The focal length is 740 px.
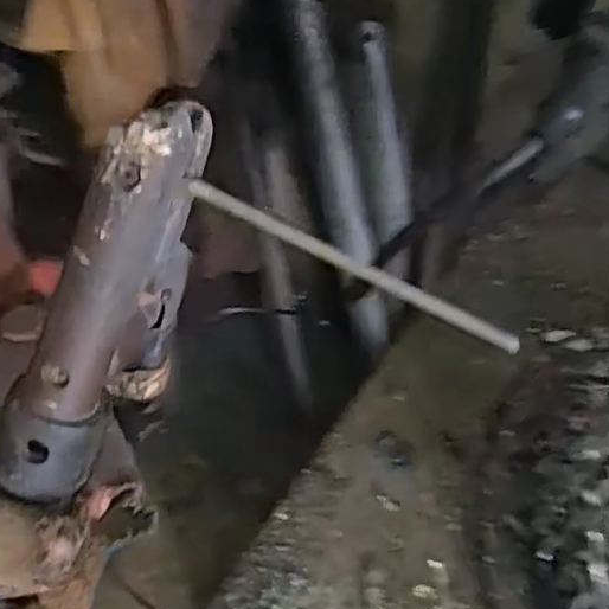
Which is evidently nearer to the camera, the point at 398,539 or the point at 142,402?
the point at 142,402

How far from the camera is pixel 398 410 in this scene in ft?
1.490

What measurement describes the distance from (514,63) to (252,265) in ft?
1.676

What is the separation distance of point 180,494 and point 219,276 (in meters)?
0.439

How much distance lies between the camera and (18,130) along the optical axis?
1376 millimetres

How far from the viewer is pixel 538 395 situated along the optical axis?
46.0 cm

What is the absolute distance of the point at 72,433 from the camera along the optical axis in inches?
9.82

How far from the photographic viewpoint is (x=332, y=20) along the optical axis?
1063 mm

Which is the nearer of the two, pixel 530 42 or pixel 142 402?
pixel 142 402

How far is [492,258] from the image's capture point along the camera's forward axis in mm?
553

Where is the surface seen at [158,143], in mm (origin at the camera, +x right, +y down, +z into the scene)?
(-42, -46, 212)

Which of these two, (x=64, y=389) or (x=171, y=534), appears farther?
(x=171, y=534)

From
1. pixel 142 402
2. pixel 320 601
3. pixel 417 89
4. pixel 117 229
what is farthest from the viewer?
pixel 417 89

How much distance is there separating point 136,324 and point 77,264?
0.056 meters

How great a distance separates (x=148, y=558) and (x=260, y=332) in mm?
505

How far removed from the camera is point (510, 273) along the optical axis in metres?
0.548

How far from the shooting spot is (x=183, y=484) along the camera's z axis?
1438mm

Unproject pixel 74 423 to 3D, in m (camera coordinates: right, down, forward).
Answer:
(-0.077, 0.040, 0.248)

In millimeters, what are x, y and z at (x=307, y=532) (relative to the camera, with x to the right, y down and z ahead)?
(2, 122, 399)

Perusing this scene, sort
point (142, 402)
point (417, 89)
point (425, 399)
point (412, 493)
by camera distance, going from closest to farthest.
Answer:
point (142, 402)
point (412, 493)
point (425, 399)
point (417, 89)

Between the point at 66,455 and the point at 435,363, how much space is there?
0.279m

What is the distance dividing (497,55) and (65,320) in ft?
3.321

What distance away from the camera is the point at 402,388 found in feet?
1.520
